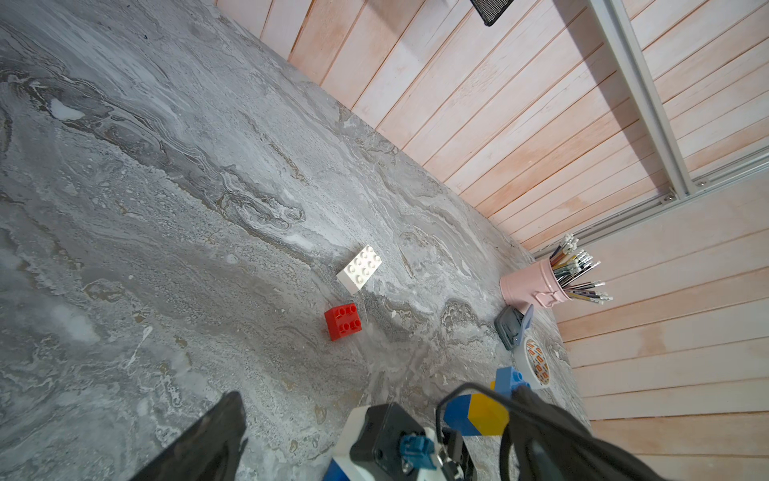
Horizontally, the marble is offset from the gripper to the left.
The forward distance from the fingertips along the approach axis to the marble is 0.21 metres.
